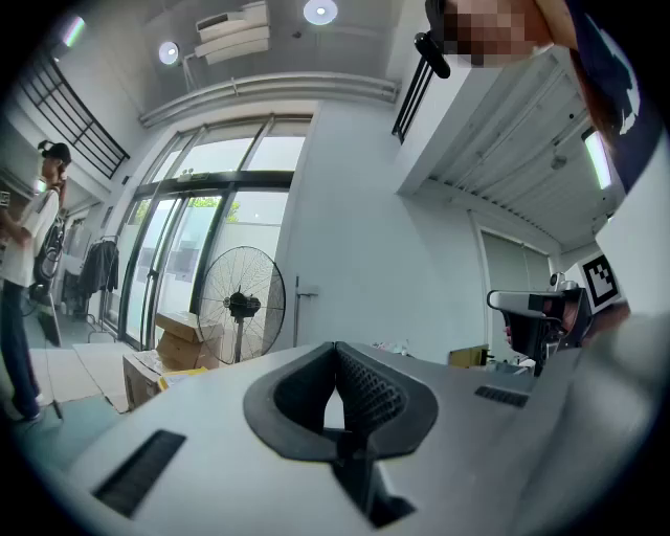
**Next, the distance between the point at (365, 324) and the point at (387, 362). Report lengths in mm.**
Looks like 1375mm.

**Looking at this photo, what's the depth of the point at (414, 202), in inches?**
Its depth is about 69.4in.

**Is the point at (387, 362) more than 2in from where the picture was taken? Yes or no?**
Yes

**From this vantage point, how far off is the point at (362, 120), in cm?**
I'd estimate 218.2cm.

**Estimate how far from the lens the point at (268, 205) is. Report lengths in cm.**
About 193.4cm.

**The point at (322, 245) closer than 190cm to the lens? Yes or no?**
Yes

